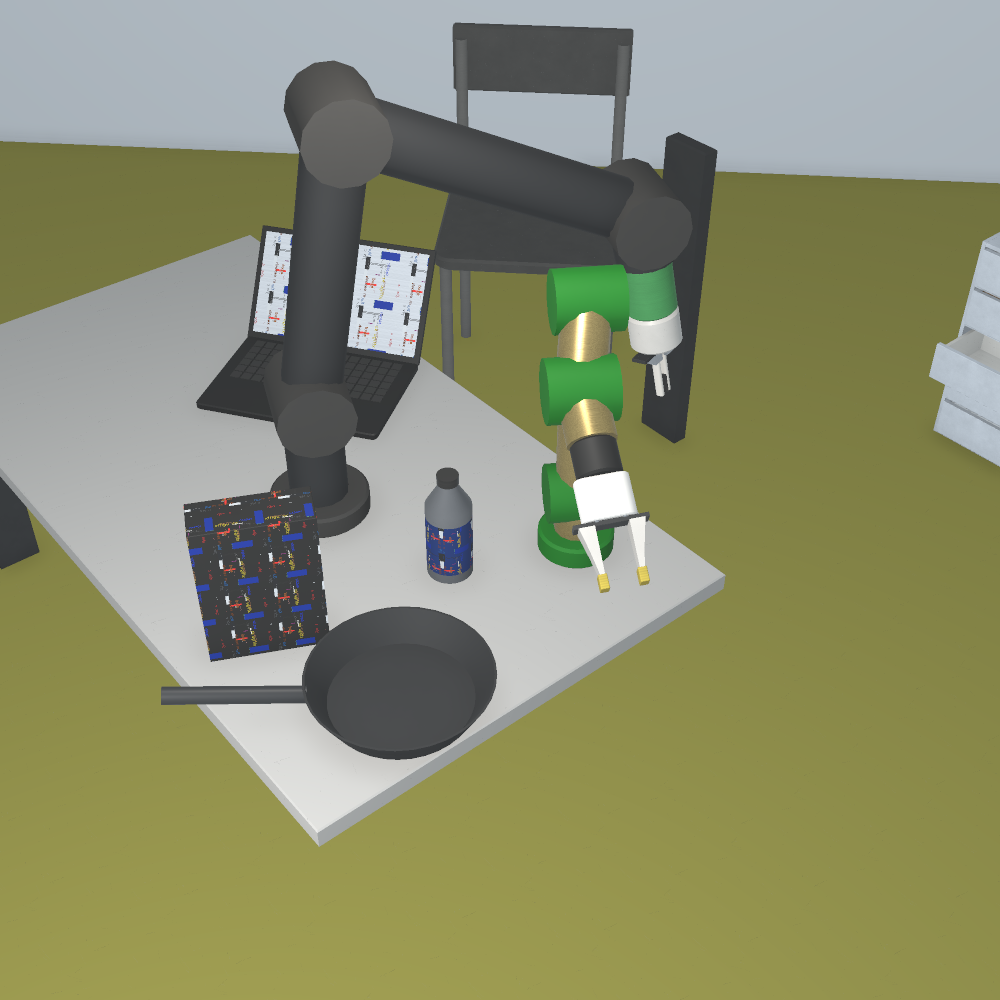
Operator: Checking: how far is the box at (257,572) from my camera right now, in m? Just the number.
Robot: 1.64
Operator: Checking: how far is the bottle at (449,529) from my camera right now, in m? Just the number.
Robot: 1.77
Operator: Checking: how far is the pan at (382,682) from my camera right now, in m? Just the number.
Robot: 1.69
